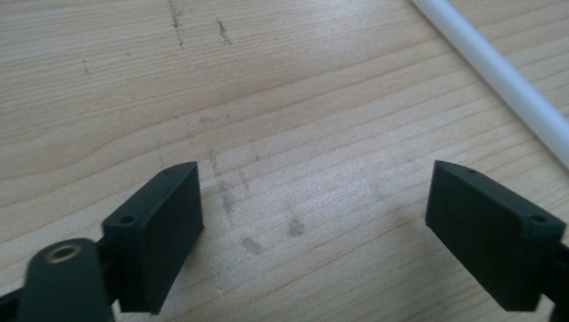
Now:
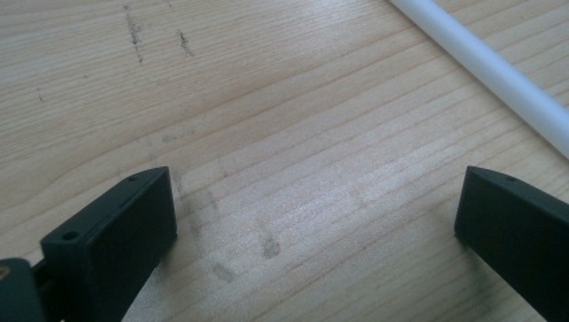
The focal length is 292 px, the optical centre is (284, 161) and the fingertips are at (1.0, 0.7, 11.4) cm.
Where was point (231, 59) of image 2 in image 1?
[267, 51]
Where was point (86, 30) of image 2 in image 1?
[130, 9]
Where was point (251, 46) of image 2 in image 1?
[286, 41]
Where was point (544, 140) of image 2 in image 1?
[551, 153]
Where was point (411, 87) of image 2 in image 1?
[433, 95]
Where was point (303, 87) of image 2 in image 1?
[333, 85]
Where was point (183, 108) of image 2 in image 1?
[219, 92]
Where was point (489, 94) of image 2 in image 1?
[505, 107]
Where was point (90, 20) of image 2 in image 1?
[134, 1]
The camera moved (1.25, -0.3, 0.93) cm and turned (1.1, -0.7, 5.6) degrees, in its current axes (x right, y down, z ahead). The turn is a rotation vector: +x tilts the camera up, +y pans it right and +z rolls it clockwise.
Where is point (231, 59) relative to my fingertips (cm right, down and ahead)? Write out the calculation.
Same point in image 1: (267, 51)
Lens distortion: small
With the camera's turn undone = (267, 51) rotated by (-1.1, 0.7, -5.6) degrees = (260, 59)
Shift in x = 260 − 231 = 29 px
Pixels from centre = 260 − 284 = -24 px
Depth = (focal length × move right − pixels from centre × move ahead) ÷ shift = (292 × 1.25 − (-24) × 0.93) ÷ 29 = (365 − (-22.32)) ÷ 29 = 387.32 ÷ 29 = 13.4 cm
Right of the camera = (x − centre x) × depth ÷ focal length = (231 − 284) × 13.4 ÷ 292 = -2.4 cm
Down from the camera = (y − centre y) × depth ÷ focal length = (59 − 161) × 13.4 ÷ 292 = -4.7 cm
Offset = (right, down, depth) − fingertips = (-2.4, -4.7, 13.4) − (1.0, 0.7, 11.4) = (-3.4, -5.4, 2.0) cm
Between the fingers? no
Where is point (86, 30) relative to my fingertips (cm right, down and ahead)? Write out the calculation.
Same point in image 1: (130, 9)
Lens distortion: small
With the camera's turn undone = (130, 9) rotated by (-1.1, 0.7, -5.6) degrees = (122, 32)
Shift in x = 122 − 86 = 36 px
Pixels from centre = 122 − 284 = -162 px
Depth = (focal length × move right − pixels from centre × move ahead) ÷ shift = (292 × 1.25 − (-162) × 0.93) ÷ 36 = (365 − (-150.66)) ÷ 36 = 515.66 ÷ 36 = 14.3 cm
Right of the camera = (x − centre x) × depth ÷ focal length = (86 − 284) × 14.3 ÷ 292 = -9.7 cm
Down from the camera = (y − centre y) × depth ÷ focal length = (30 − 161) × 14.3 ÷ 292 = -6.4 cm
Offset = (right, down, depth) − fingertips = (-9.7, -6.4, 14.3) − (1.0, 0.7, 11.4) = (-10.7, -7.1, 2.9) cm
Between the fingers? no
